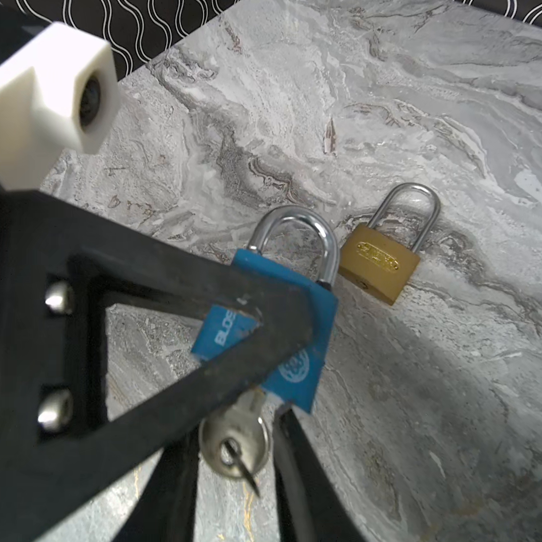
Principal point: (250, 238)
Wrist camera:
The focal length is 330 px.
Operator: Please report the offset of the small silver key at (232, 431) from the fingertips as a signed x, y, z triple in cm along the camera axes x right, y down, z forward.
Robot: 0.0, -0.2, -0.7
